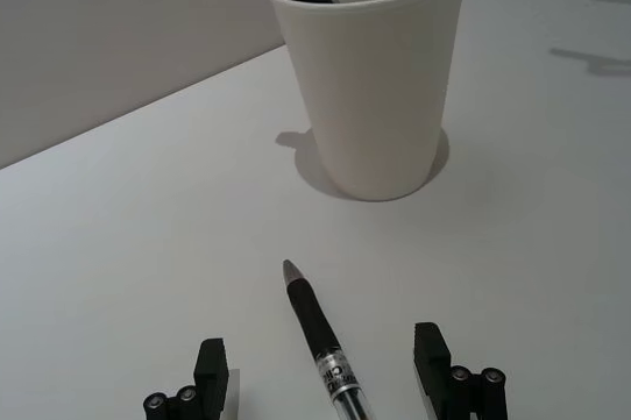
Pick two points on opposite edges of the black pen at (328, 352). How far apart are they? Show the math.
Physical size ≈ 1.2 cm
Edges: (314, 359), (340, 347)
Size in the image = √((340 - 314)² + (359 - 347)²) = 29 px
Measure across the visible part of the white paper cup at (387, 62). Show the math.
Physical size ≈ 7.2 cm
Edges: (287, 43), (447, 74)
Size in the image = √((447 - 287)² + (74 - 43)²) = 163 px
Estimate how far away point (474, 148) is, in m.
0.275
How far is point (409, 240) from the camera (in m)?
0.232
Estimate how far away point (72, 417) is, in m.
0.188
